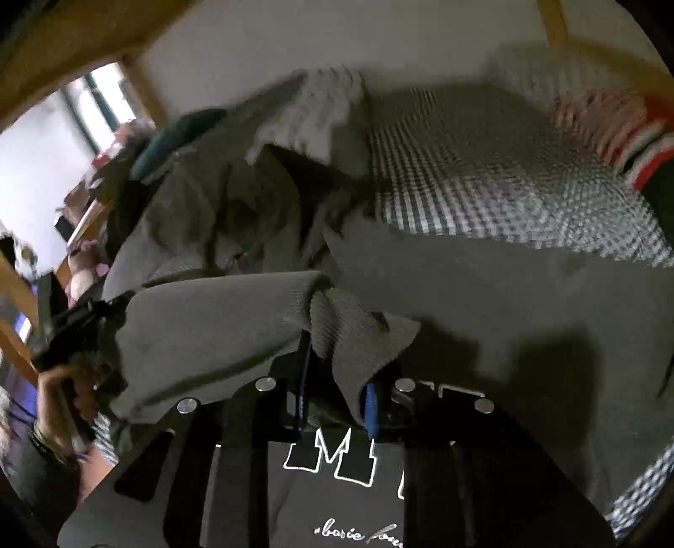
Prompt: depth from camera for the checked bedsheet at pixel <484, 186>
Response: 317 mm

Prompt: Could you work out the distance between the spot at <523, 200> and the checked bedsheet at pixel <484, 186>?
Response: 66 mm

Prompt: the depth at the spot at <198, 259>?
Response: 387 mm

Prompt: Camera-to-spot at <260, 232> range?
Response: 369 mm

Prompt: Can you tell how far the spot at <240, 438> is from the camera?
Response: 56 mm

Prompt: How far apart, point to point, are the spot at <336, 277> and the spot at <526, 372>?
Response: 211 mm

